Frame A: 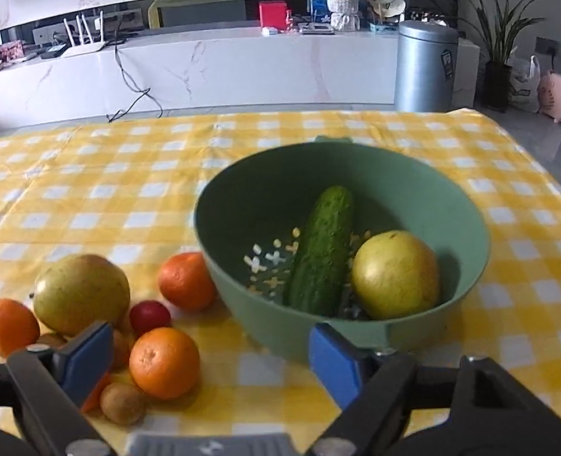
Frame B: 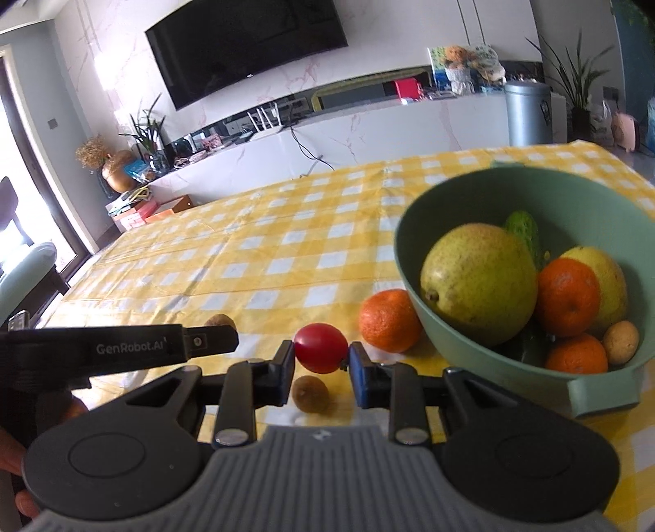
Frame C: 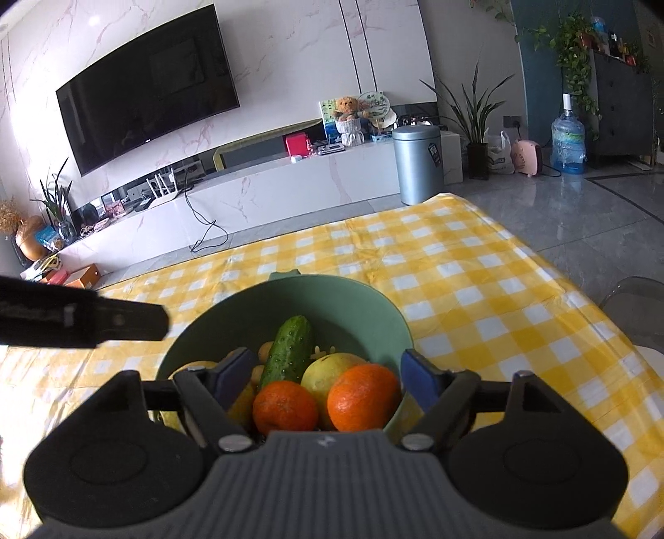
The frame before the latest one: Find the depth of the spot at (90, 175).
From the lens, the spot at (90, 175) is about 2053 mm away.
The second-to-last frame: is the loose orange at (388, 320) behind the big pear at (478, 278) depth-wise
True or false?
True.
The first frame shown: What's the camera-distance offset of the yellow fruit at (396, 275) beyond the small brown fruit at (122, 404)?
The range offset of the yellow fruit at (396, 275) beyond the small brown fruit at (122, 404) is 50 mm.
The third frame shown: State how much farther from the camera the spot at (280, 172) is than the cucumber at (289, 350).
With the cucumber at (289, 350) set to zero depth, the spot at (280, 172) sits at 1334 mm.
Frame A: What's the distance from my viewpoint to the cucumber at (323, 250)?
The distance between the camera and the cucumber at (323, 250) comes out to 290 mm.
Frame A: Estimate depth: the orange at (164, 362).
The distance between the lens and the orange at (164, 362) is 224 mm.
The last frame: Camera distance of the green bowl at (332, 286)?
From the lens, the green bowl at (332, 286) is about 273 mm away.
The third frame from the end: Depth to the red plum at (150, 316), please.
The red plum at (150, 316) sits 271 mm from the camera.
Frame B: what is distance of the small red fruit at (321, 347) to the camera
The camera depth at the small red fruit at (321, 347) is 129 mm.
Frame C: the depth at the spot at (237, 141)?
The distance between the camera and the spot at (237, 141) comes out to 1716 mm.
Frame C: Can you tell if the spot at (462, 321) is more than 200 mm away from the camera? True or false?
True.
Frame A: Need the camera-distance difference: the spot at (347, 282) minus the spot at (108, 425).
Behind the spot at (108, 425), at a greater camera distance, sits the spot at (347, 282), by 96 mm.
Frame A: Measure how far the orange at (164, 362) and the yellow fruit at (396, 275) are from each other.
The 3D distance between the orange at (164, 362) and the yellow fruit at (396, 275) comes to 151 mm.
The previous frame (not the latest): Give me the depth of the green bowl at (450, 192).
The z-distance from the camera to the green bowl at (450, 192) is 216 mm.
